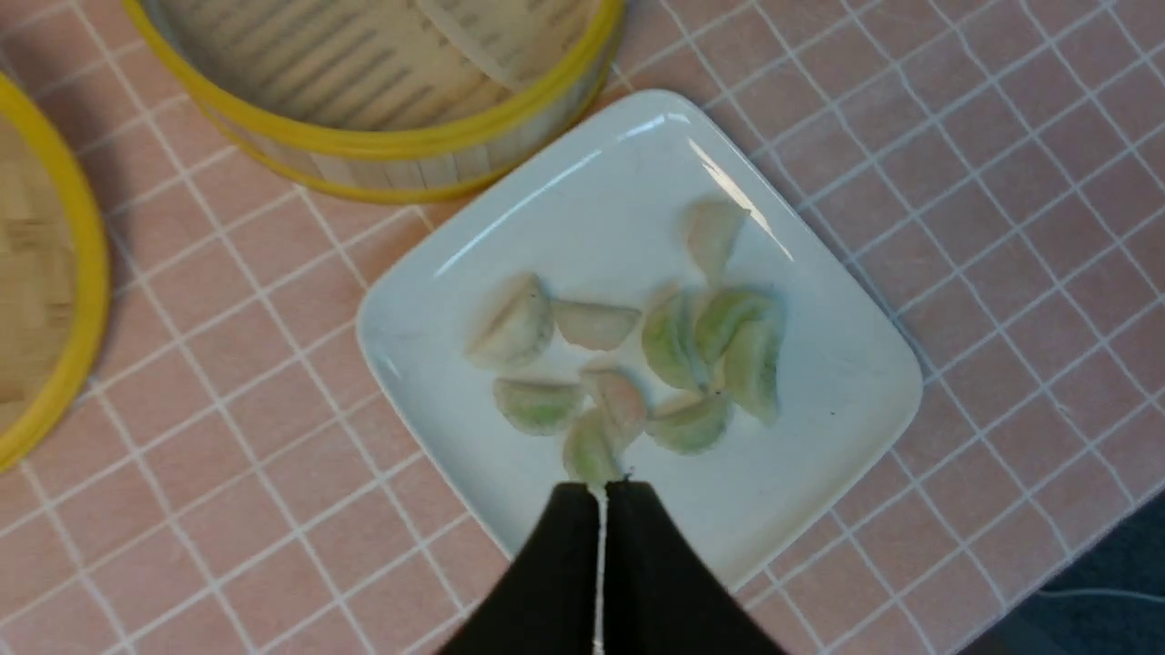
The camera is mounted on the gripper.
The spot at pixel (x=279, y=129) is 0.067 metres above the table.
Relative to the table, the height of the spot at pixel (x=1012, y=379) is 0.000 metres.
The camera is 0.439 metres above the table.
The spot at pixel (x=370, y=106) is 0.030 metres above the table.
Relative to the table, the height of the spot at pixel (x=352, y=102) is 0.030 metres.
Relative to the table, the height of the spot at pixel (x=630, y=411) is 0.018 metres.
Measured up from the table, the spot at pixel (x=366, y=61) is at 0.030 metres.
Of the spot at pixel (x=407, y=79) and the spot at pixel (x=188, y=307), the spot at pixel (x=407, y=79) is higher.
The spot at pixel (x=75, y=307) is 0.015 metres above the table.
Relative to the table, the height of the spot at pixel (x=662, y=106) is 0.023 metres.
